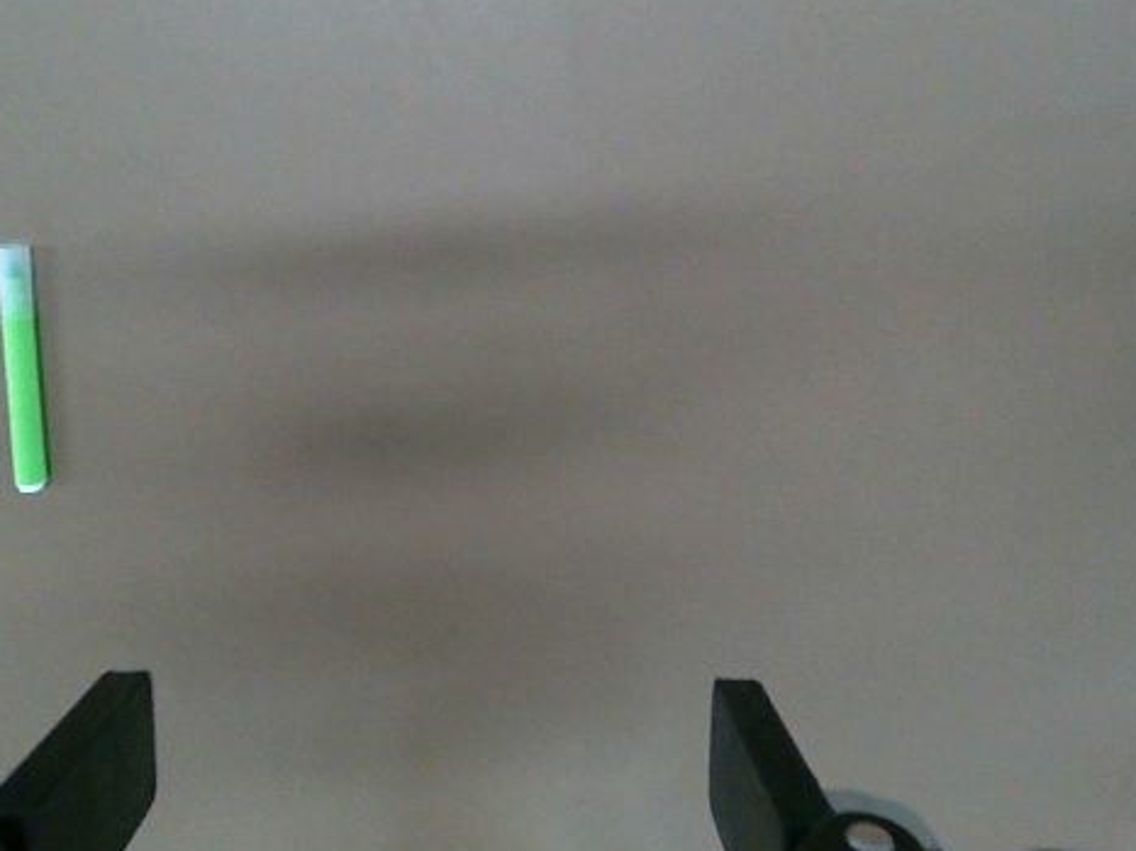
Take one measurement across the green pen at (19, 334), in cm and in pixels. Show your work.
True span ≈ 13.2 cm
Opposite edges: (12, 244), (32, 492)
Apparent span = sqrt((32 - 12)^2 + (492 - 244)^2) = 249 px
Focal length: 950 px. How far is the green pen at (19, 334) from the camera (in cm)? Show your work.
Distance from the camera = focal length * true span / apparent span = 950 * 13.2 / 249 = 50.4 cm
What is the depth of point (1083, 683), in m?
0.566
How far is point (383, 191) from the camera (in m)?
0.468
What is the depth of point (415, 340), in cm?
49.0
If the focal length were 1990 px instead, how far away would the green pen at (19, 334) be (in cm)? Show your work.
Distance from the camera = focal length * true span / apparent span = 1990 * 13.2 / 249 = 105.5 cm
